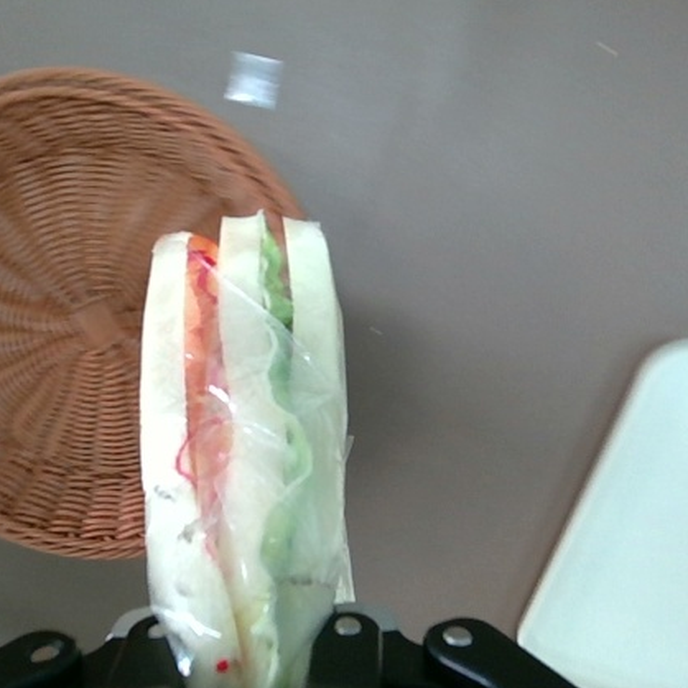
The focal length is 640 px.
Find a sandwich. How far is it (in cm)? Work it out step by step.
Location: (244, 446)
Endpoints: (142, 471), (345, 466)
Apparent span = sqrt((345 - 142)^2 + (471 - 466)^2) = 203 px
True span ≈ 4.2 cm
Distance from the camera = focal length * true span / apparent span = 640 * 4.2 / 203 = 13.2 cm
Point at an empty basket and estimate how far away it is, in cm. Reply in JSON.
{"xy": [17, 331], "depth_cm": 42.1}
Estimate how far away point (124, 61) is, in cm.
39.7
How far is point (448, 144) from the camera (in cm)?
40.0
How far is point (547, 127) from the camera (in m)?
0.396
